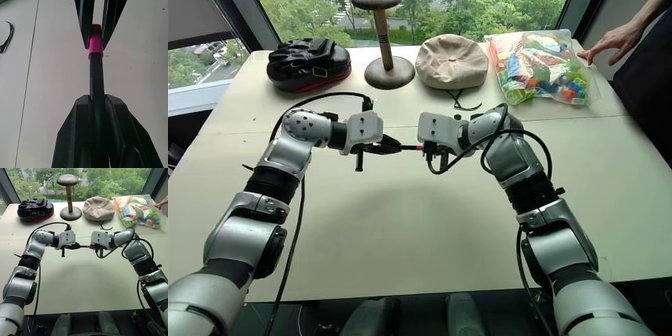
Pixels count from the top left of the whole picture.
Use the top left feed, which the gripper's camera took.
dist the cap at 95,48 to the black marker at 97,76? Measure in centimeters. Answer in a sentence.
A string stretched from the cap at 95,48 to the black marker at 97,76 would measure 2.3 centimetres.
Distance between pixel 17,159 and pixel 33,64 please
Measure in centimeters. Answer in a sentence.
The straight-line distance between pixel 17,159 and pixel 33,64 is 13.4 centimetres.
how far between pixel 120,143 and pixel 137,76
Measure in centimeters. Answer in a sentence.
As the crow flies, pixel 120,143 to pixel 137,76 is 12.3 centimetres.
What depth would a depth sensor at the camera report for the cap at 95,48? Measure in centimeters. Answer in a sentence.
The distance from the camera to the cap at 95,48 comes out to 10.8 centimetres.
Which one is closer to the lens, the black marker at 97,76 or pixel 56,35, in this image? Answer in a sentence.
Of the two, the black marker at 97,76 and pixel 56,35, the one nearest the camera is the black marker at 97,76.
For pixel 137,76 and pixel 56,86, which is farther from the camera? Answer in a sentence.
Of the two, pixel 137,76 and pixel 56,86, the farther is pixel 56,86.
